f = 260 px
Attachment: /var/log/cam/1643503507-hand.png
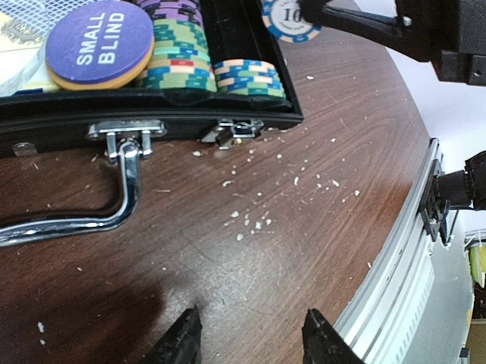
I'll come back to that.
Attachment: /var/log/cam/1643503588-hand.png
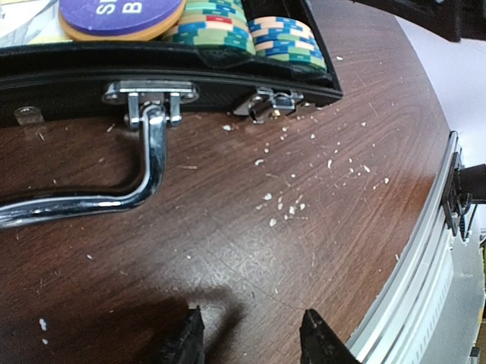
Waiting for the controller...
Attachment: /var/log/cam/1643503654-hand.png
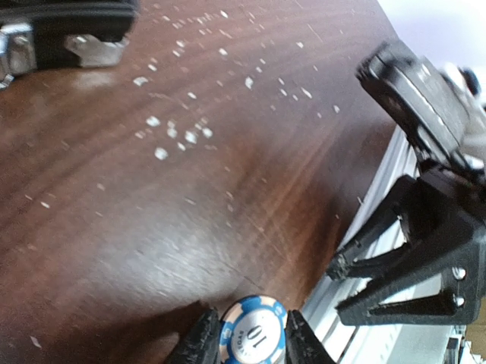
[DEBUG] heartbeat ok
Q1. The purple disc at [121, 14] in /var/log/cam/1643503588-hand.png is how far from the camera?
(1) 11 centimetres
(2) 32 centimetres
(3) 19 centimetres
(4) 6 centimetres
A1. 4

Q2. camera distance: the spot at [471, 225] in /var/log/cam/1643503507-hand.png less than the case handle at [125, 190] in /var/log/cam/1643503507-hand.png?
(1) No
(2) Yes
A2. 1

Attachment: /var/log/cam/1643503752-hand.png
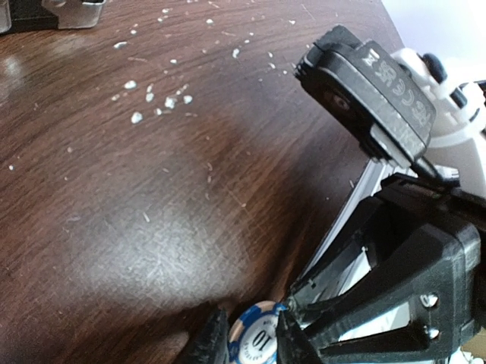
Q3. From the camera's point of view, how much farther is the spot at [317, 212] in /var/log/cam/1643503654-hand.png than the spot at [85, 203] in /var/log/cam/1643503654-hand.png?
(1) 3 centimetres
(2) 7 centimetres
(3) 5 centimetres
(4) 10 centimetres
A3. 2

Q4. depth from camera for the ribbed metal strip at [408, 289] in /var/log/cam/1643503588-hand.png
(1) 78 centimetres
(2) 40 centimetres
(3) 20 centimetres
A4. 3

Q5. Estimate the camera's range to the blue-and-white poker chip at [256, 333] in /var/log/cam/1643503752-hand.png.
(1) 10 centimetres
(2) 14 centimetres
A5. 1

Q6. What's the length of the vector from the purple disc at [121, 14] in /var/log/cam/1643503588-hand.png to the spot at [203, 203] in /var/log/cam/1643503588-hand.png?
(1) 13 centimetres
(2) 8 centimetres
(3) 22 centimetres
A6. 2

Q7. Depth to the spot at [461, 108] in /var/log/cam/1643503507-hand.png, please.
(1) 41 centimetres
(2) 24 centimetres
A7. 1

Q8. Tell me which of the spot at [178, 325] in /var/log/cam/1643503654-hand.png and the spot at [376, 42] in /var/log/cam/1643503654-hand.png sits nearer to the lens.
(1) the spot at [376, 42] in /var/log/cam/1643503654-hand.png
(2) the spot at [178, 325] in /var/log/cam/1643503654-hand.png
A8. 2

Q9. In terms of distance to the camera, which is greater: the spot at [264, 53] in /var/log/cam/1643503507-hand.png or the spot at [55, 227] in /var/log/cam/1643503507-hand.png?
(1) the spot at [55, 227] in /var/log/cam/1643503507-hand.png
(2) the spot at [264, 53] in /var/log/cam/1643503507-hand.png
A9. 2

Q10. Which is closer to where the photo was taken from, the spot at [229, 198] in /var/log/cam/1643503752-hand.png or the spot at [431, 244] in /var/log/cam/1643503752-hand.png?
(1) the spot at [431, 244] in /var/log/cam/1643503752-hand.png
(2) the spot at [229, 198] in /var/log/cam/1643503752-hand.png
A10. 1

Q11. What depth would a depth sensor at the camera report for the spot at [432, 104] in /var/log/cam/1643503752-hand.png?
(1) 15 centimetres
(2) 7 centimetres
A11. 2

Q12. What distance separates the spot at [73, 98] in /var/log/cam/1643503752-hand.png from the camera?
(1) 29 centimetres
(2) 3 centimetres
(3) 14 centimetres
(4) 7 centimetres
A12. 4

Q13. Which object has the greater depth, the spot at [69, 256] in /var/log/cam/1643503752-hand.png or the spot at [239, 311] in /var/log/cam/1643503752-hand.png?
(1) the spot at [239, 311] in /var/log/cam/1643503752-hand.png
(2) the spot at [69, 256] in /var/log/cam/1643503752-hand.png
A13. 1

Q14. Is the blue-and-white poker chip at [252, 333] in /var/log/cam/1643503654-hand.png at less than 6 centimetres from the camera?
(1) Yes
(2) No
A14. 2

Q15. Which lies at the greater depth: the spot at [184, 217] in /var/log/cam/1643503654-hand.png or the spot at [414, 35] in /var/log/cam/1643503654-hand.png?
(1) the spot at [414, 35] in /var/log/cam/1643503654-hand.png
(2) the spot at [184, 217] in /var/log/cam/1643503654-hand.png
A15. 1

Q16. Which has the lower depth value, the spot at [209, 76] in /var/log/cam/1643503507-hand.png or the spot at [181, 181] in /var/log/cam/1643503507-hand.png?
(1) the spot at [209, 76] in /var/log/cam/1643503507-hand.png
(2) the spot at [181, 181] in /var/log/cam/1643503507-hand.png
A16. 1

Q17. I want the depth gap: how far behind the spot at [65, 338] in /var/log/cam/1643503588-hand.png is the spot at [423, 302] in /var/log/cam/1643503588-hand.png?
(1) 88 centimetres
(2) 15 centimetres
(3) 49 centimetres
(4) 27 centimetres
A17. 2

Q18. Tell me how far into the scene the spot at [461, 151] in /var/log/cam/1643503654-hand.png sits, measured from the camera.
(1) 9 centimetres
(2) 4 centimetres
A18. 1

